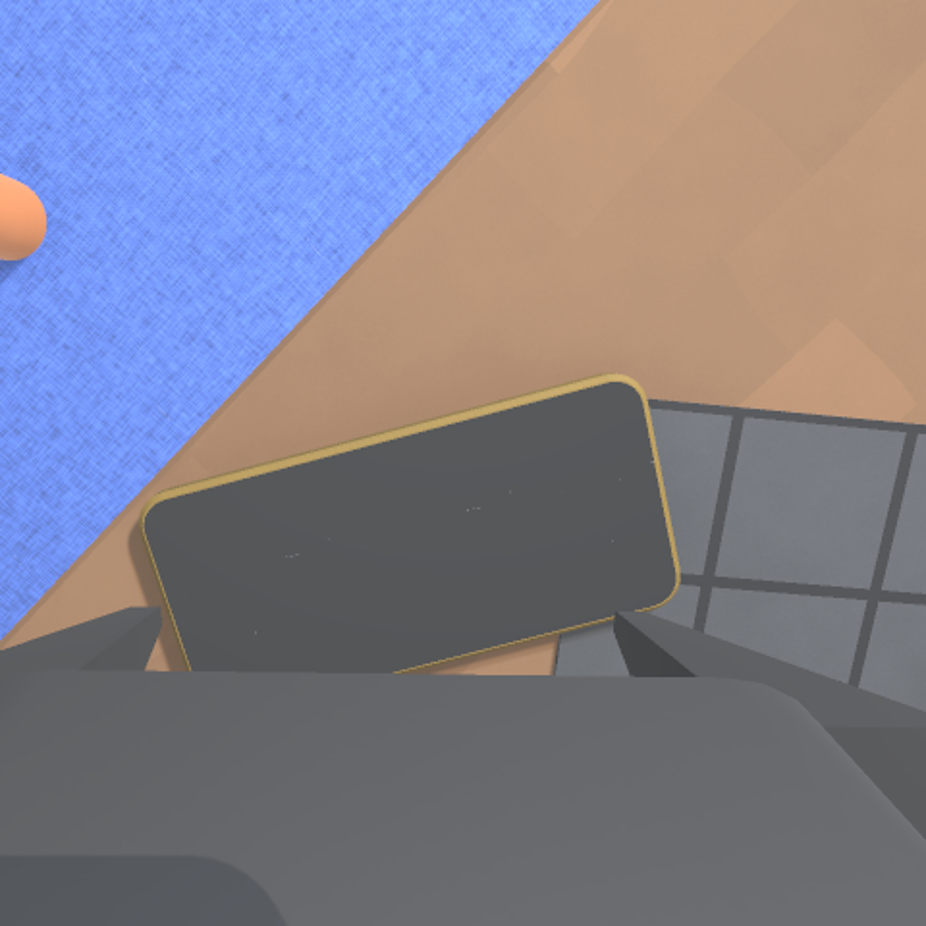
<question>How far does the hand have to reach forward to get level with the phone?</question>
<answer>roughly 5.2 cm</answer>
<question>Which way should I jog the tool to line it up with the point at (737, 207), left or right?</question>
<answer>right</answer>
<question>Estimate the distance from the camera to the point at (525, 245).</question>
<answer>roughly 19.3 cm</answer>
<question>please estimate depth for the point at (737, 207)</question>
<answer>roughly 19.3 cm</answer>
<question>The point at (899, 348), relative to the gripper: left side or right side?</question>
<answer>right</answer>
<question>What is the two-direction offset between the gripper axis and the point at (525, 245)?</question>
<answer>right 3.8 cm, up 7.4 cm</answer>
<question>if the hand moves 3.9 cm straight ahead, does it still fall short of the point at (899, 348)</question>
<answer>yep</answer>
